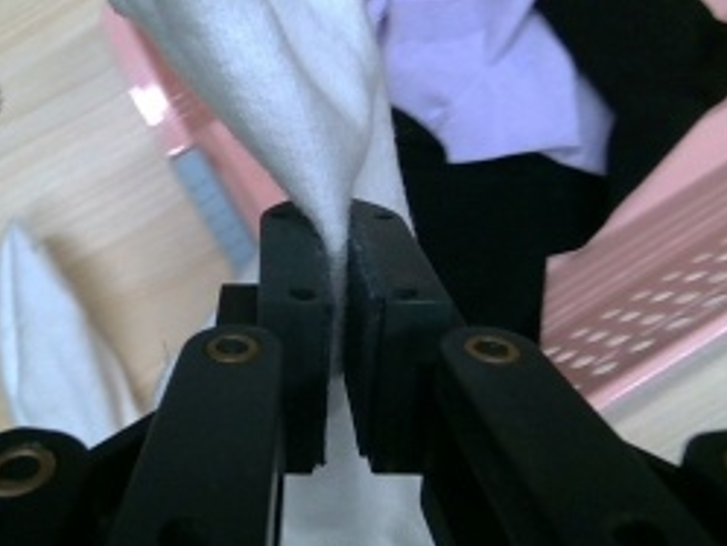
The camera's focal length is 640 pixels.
**Question:** What's the depth to the basket at 716,255?
**Answer:** 10.9 inches

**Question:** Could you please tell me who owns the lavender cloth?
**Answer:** I'm sorry, but the photo can't show who owns it.

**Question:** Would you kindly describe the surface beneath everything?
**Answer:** It is a pale, light-coloured surface with a wood-grain look.

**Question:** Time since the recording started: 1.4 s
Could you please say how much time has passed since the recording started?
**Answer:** 1.4 s

**Question:** Is the spot at pixel 527,363 set back farther from the camera than the spot at pixel 541,223?
**Answer:** No

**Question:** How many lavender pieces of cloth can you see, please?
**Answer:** Just one.

